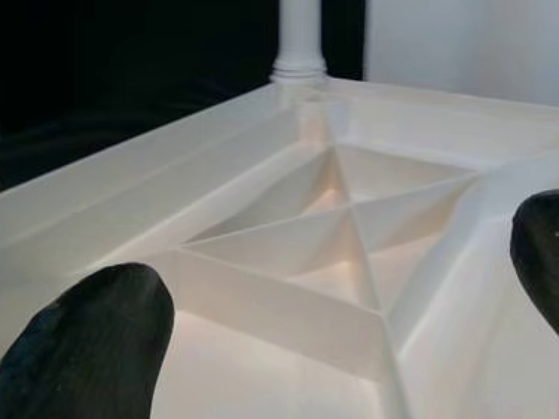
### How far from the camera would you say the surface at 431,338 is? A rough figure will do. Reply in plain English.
The surface at 431,338 appears at a camera distance of 27 centimetres.

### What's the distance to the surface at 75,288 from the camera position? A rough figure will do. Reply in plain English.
In camera coordinates, the surface at 75,288 has a depth of 9 centimetres.

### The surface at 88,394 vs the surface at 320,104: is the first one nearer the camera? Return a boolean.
True

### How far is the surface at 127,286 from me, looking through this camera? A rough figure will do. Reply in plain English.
From the lens, the surface at 127,286 is about 9 centimetres away.

